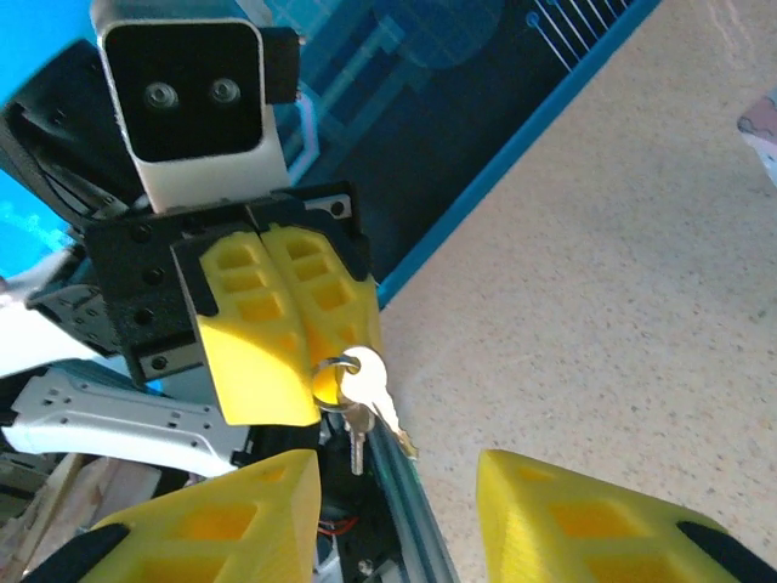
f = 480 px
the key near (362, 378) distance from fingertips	36 millimeters
